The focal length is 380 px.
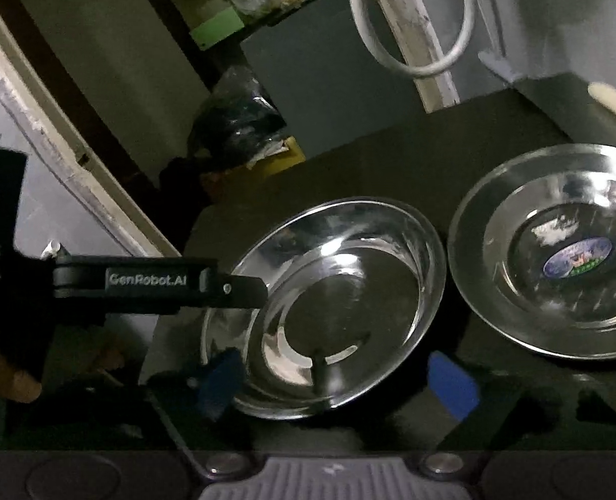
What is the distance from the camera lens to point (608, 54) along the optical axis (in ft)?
0.68

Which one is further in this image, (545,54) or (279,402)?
(545,54)

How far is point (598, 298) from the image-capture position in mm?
146

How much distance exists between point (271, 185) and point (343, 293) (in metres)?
0.20

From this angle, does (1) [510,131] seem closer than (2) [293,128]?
Yes

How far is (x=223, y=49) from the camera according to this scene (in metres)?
1.61

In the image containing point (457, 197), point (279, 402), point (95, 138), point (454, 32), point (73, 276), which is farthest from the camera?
point (95, 138)

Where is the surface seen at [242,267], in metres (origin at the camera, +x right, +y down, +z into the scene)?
(-0.047, 0.012, 0.269)

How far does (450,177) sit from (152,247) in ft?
2.50

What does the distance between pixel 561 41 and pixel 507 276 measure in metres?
0.29

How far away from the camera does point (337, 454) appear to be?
0.540ft

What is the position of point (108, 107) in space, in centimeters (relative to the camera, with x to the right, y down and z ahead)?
(-87.7, -62.0, 138.9)

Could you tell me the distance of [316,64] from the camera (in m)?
0.90

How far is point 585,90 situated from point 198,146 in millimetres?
1579

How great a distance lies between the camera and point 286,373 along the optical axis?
0.703ft

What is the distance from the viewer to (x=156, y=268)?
161 millimetres

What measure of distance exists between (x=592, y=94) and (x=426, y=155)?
16.7 cm

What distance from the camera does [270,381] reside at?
0.21 m

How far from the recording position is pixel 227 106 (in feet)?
4.98

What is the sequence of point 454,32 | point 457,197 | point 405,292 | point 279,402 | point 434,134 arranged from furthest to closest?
point 454,32 → point 434,134 → point 457,197 → point 405,292 → point 279,402

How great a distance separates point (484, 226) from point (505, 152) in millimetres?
98

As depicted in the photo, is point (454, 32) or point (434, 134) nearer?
point (434, 134)

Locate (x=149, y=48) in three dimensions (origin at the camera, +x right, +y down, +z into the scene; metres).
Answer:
(-0.769, -0.961, 1.494)
